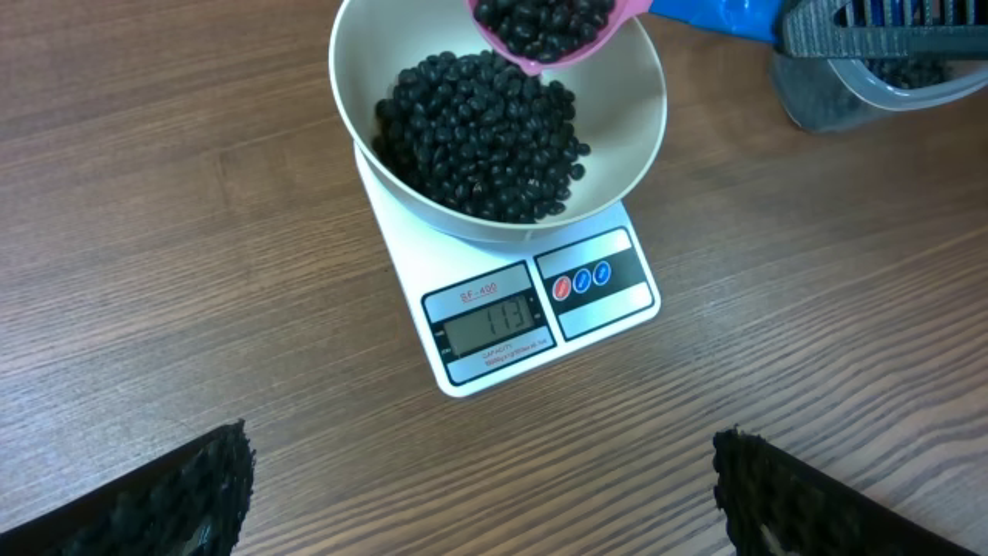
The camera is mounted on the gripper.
Query: Tell me the end-effector-frame translation to the round white bowl at (632, 132).
Result: right by 0.075 m / up by 0.024 m / forward by 0.211 m
Query: Is the grey display at (493, 322) positioned less than 0.4 m from the arm's fingertips? Answer yes or no.
Result: yes
